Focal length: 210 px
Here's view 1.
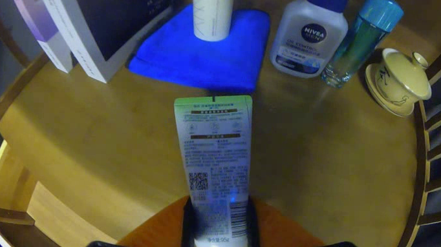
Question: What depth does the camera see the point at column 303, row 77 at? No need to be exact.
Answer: approximately 220 mm

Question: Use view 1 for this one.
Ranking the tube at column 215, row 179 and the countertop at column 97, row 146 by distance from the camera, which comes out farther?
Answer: the countertop

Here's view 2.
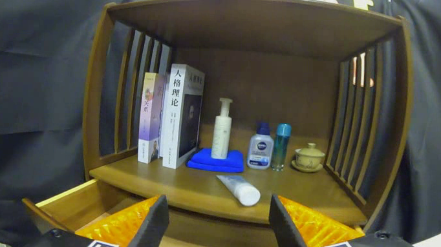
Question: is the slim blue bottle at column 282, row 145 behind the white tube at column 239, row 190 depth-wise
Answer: yes

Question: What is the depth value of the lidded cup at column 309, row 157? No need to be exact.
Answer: approximately 509 mm

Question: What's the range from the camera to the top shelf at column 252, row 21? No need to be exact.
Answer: approximately 368 mm

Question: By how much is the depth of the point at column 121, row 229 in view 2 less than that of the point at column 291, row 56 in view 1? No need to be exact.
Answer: 104 mm

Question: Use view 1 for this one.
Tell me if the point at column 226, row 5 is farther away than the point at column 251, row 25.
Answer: no

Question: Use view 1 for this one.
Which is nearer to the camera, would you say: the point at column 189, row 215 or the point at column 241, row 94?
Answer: the point at column 189, row 215

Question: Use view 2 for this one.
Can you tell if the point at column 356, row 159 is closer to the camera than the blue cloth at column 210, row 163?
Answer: yes

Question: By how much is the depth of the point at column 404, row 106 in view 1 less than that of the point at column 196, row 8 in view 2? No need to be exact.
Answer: 145 mm

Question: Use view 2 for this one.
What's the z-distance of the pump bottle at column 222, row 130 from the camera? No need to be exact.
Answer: approximately 552 mm

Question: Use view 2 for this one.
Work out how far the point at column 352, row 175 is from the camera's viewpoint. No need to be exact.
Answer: approximately 389 mm

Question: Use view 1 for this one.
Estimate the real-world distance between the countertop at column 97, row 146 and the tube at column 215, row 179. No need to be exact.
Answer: approximately 133 mm

